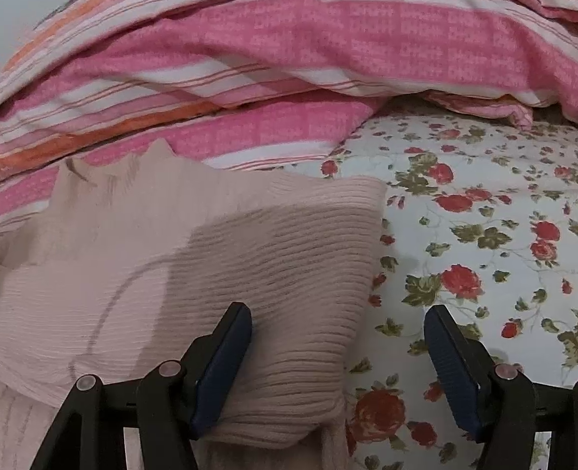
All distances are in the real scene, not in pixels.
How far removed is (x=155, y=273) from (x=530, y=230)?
21.4 centimetres

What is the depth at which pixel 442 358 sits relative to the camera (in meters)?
0.08

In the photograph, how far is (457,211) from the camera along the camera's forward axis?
0.534 feet

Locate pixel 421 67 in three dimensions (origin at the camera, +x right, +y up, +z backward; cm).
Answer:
(10.1, 13.6, -20.4)

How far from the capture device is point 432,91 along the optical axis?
241 millimetres

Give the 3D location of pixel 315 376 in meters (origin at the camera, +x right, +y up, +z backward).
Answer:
(0.007, -0.045, -0.091)

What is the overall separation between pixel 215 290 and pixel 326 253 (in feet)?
0.17

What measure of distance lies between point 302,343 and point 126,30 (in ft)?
0.99

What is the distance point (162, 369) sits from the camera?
7.7 centimetres

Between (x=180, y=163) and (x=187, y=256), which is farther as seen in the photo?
(x=180, y=163)

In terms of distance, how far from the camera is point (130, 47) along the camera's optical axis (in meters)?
0.22

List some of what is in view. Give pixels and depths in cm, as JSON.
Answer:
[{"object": "striped quilt", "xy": [333, 39], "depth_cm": 20.2}, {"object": "folded pink ribbed sweater", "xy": [172, 280], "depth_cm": 15.1}, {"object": "rose-print bedsheet", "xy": [558, 290], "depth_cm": 10.7}]

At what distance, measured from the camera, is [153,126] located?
29.1 centimetres

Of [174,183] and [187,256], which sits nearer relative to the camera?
[187,256]

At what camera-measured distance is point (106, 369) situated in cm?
11.9

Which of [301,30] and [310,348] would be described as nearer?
[310,348]

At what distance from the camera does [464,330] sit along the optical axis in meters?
0.11

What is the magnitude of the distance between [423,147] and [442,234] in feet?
0.33
